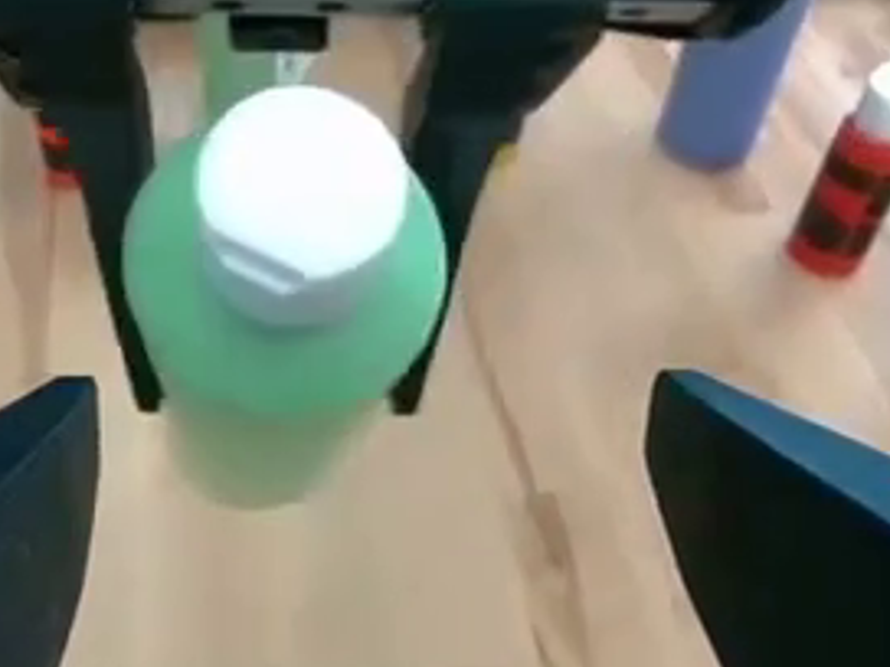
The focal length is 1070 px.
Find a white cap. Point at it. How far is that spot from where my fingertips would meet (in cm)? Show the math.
Where the fingertips would meet: at (401, 424), depth ≈ 10.9 cm
White cap: at (305, 204), depth ≈ 13.3 cm
Forward = object depth - fingertip depth = 13.3 - 10.9 = 2.4 cm
Right of the fingertips ≈ -1.0 cm
Down from the fingertips ≈ -2.3 cm
Total distance = √(forward² + right² + down²) = √(2.4² + (-1.0)² + (-2.3)²) = 3.5 cm
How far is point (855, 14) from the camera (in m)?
0.648
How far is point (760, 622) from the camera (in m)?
0.087
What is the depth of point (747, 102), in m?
0.518
